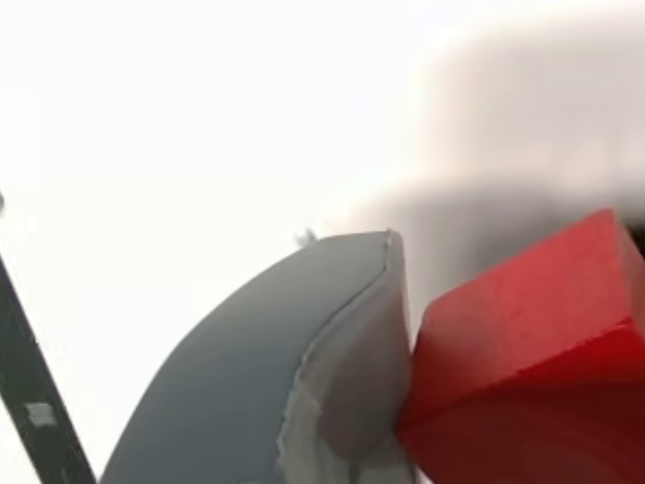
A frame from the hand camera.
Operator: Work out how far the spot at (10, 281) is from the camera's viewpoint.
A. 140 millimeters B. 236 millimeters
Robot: B
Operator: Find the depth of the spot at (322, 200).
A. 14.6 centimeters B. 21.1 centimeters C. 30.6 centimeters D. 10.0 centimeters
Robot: B
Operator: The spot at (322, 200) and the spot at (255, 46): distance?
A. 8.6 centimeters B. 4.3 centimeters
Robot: B
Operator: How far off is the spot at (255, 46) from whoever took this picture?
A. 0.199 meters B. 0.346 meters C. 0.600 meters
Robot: A
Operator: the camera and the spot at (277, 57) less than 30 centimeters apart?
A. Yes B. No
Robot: A
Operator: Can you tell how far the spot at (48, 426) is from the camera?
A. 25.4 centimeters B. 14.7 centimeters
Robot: A
